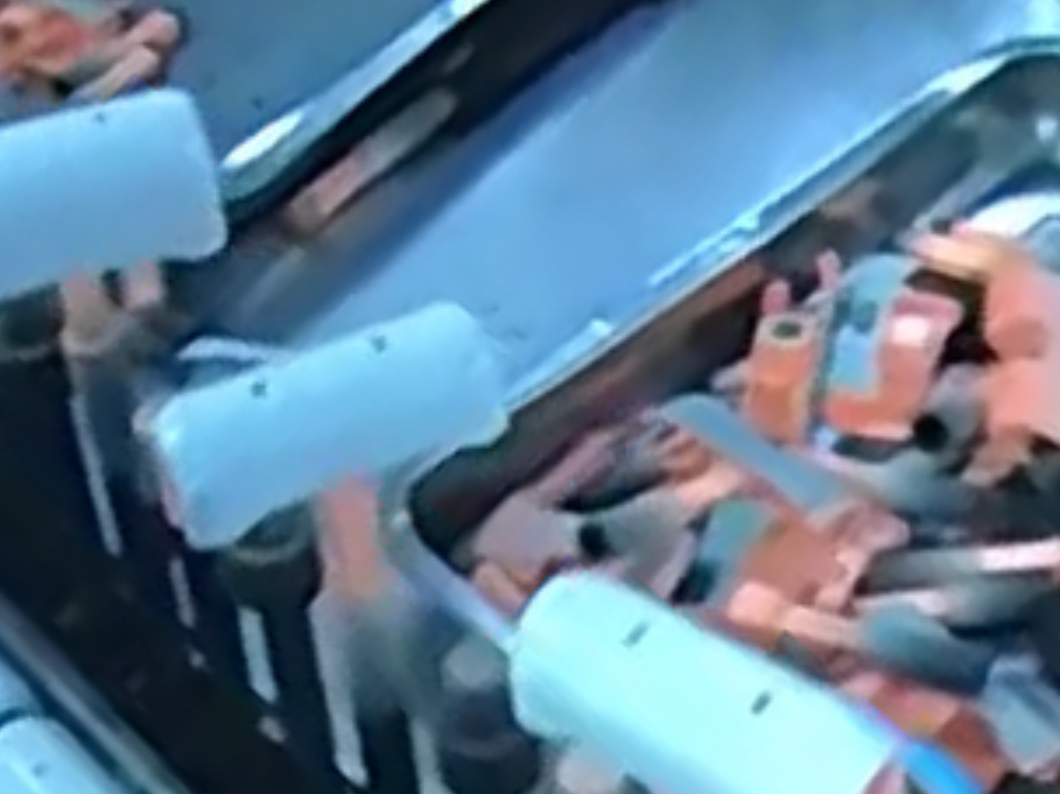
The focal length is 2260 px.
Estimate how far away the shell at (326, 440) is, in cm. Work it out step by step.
Opposite edges: (158, 485), (505, 360)
True size: about 8.2 cm
Apparent size = sqrt((505 - 158)^2 + (485 - 360)^2) = 369 px
Distance from the camera = focal length * true size / apparent size = 2260 * 8.2 / 369 = 50.2 cm
